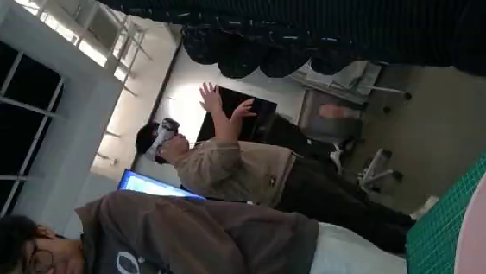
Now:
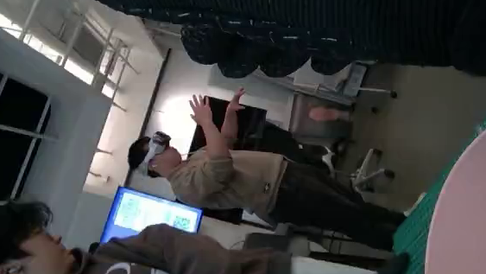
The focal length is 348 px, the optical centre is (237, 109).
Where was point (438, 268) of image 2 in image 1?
[465, 267]
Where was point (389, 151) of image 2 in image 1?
[399, 153]
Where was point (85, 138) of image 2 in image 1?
[95, 120]
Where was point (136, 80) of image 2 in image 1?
[149, 66]
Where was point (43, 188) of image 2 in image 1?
[52, 166]
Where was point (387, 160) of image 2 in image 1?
[395, 161]
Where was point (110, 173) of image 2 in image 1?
[117, 156]
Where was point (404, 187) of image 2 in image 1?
[412, 189]
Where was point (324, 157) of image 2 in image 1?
[332, 154]
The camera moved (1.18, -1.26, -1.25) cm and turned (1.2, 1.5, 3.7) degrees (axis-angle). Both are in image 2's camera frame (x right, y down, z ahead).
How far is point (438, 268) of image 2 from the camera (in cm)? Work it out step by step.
Match in image 1: (465, 267)
Lens distortion: small
With the camera's turn undone = (465, 267) rotated by (-1.2, -1.5, -3.7) degrees = (464, 258)
Parallax in x = 464 - 438 = 26 px
Pixels from centre = 464 - 237 = 227 px
Depth = (focal length × move right - pixels from centre × move ahead) / parallax = (348 × 1.18 - 227 × (-1.25)) / 26 = (410.64 - (-283.75)) / 26 = 694.39 / 26 = 26.7 cm
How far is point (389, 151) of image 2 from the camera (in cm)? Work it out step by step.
Match in image 1: (399, 153)
Lens distortion: small
With the camera's turn undone = (399, 153) rotated by (-1.2, -1.5, -3.7) degrees = (391, 150)
Parallax in x = 391 - 389 = 2 px, too small to triangulate
Depth ≈ 269.3 cm
